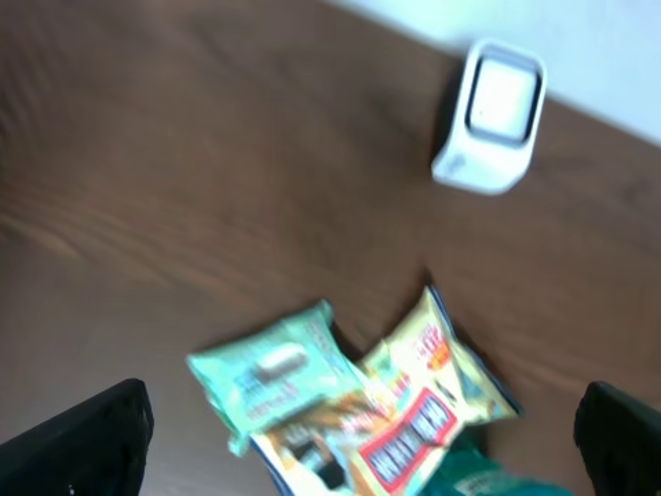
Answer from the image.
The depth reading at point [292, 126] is 44.9cm.
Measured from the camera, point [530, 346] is 44.7cm away.
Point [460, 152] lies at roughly 41.5cm from the camera.
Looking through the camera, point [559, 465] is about 42.4cm away.
